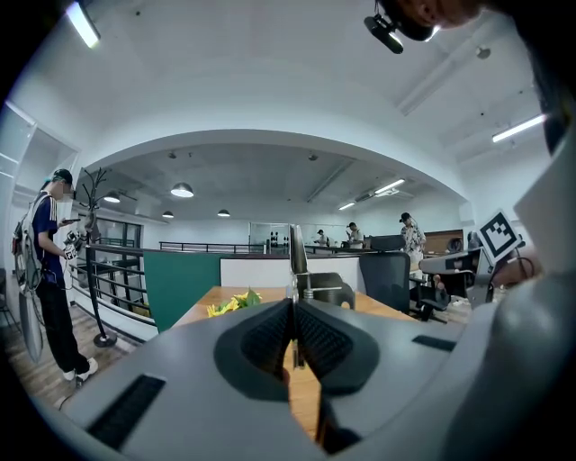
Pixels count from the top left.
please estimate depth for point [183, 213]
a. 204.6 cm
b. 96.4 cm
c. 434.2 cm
c

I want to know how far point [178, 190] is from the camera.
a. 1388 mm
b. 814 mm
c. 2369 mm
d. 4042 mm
c

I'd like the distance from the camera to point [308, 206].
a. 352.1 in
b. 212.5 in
b

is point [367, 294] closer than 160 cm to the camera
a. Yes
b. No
a

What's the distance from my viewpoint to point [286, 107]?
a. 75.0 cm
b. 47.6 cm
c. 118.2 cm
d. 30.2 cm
c

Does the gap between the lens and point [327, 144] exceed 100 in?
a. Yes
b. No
b

